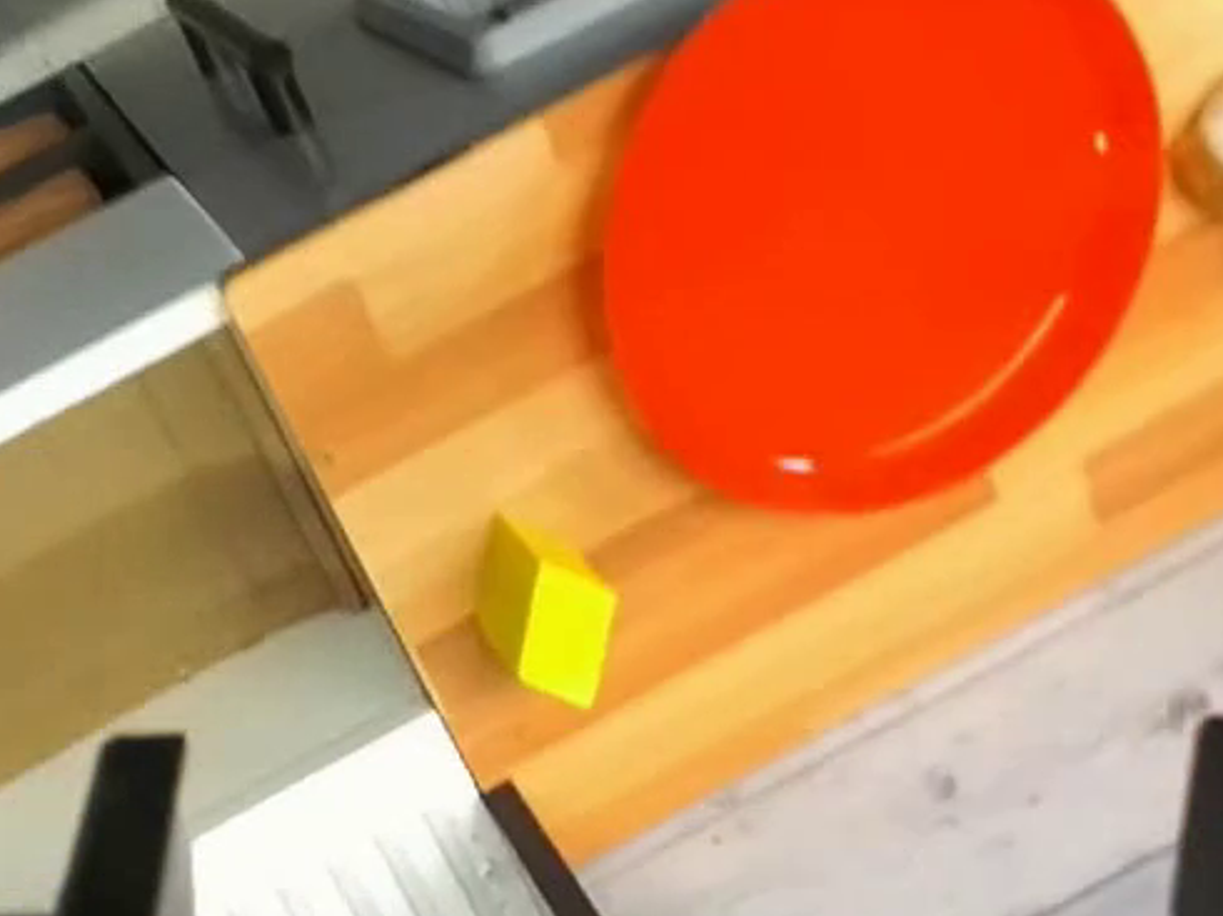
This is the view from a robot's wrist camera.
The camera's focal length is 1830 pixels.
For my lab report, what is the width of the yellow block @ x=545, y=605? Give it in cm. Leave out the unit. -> 4.4
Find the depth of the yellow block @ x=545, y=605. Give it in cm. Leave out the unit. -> 56.6
